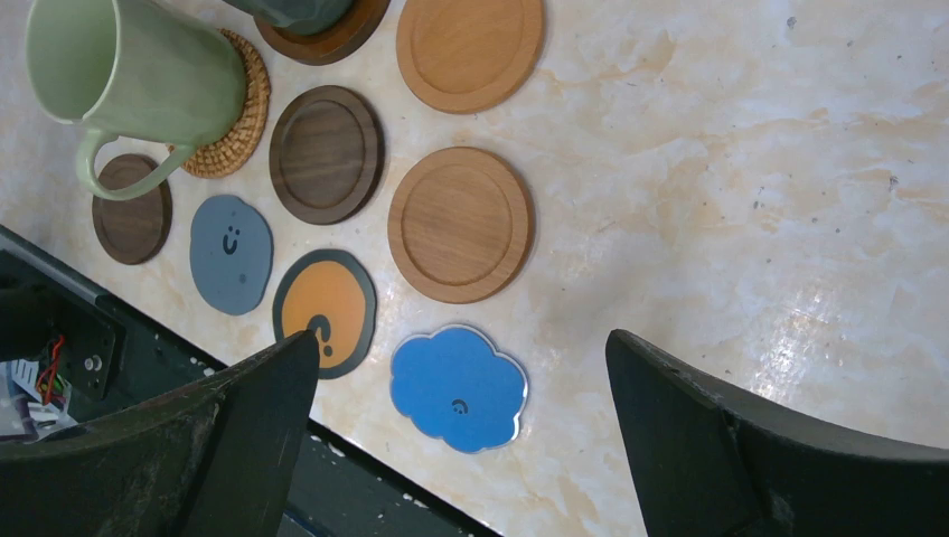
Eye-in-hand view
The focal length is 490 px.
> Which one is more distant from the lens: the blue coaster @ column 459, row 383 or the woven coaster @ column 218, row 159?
woven coaster
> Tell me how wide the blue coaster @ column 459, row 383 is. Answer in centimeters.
9
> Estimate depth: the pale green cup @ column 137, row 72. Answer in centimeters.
26
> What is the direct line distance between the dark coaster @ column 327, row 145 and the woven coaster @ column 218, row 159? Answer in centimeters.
10
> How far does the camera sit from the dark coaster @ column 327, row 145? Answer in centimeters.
31
